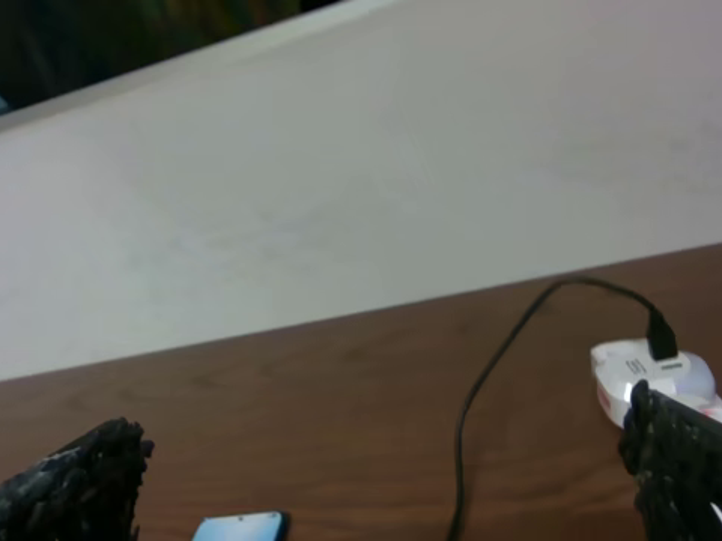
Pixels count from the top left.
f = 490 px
- Give the 3D distance separating the spot at (378, 459) and the spot at (504, 194). Roughly is fine.
- My estimate is 35 cm.
- Estimate the distance between the camera and the spot at (561, 436). Roughly is fine.
- Looks like 37 cm.
- Between the spot at (452, 90) and the spot at (358, 247), how far is it? Roughly is fine.
- Roughly 22 cm in a straight line.
- I want to know how far the spot at (351, 349) is from the camera. Roughly is fine.
- I'd say 58 cm.
